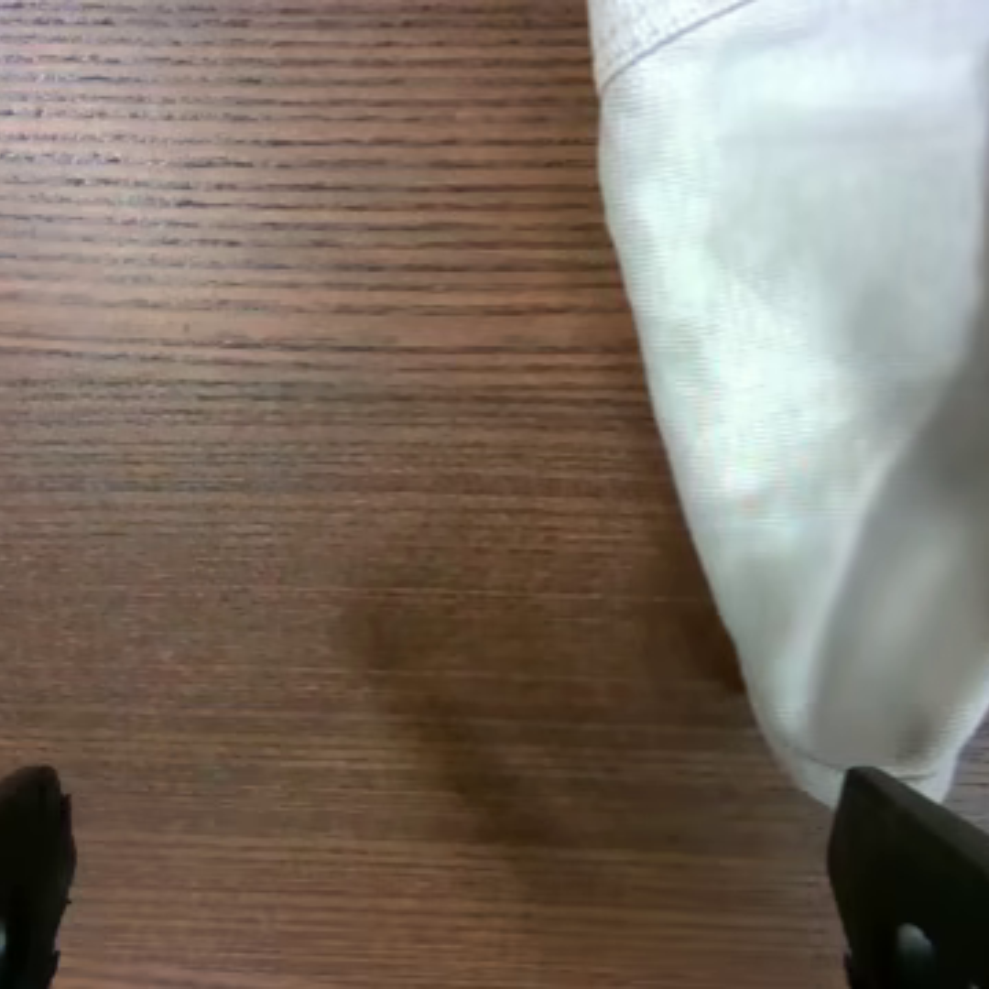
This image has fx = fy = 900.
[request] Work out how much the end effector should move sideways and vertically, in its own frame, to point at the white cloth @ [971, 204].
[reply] Right 7.4 cm, then up 5.4 cm.
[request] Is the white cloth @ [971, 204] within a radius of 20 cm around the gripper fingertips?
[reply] Yes.
